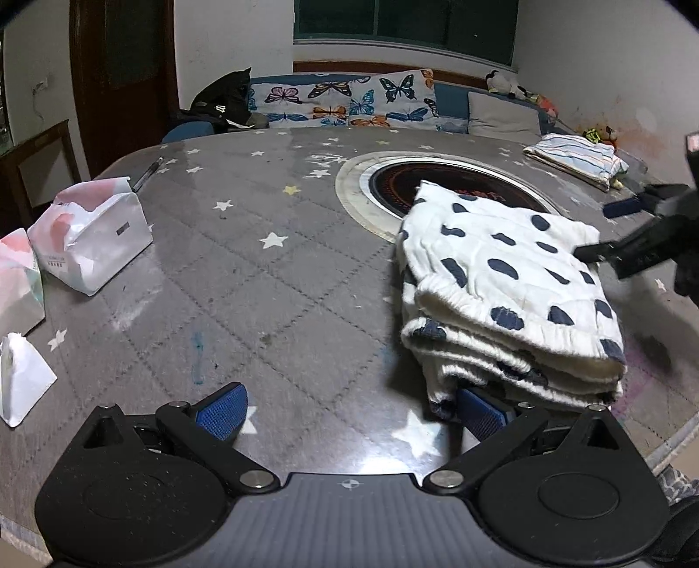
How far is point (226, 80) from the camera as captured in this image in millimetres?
1520

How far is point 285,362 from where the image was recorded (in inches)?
7.21

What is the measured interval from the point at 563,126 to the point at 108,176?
2771mm

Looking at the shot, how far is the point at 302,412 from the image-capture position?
161mm

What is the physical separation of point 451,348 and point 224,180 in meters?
0.368

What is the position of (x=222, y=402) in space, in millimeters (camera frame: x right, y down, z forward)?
(-50, 37, 116)

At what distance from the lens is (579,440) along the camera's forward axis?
0.065 metres

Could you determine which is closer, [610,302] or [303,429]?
[303,429]

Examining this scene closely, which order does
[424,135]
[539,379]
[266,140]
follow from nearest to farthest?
[539,379]
[266,140]
[424,135]

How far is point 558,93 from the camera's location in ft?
5.997

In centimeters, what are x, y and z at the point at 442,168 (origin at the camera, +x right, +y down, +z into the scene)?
(13.7, -20.6, 44.4)

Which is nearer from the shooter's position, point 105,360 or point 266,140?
point 105,360

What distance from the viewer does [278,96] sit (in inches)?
63.39

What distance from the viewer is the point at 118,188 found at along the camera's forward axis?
229 millimetres

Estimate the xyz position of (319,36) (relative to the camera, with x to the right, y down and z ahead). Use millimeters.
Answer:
(-265, -2252, 2001)

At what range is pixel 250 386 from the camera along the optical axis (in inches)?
6.69

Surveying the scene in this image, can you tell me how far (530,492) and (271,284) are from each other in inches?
8.28

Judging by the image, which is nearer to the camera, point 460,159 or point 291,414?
point 291,414

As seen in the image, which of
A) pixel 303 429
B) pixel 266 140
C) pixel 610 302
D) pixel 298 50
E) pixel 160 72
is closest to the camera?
pixel 303 429

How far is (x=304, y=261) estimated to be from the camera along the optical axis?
0.826 ft

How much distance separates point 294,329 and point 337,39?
2819 mm

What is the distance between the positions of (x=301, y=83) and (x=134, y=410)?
202.5cm

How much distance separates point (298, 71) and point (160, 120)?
1.065 m
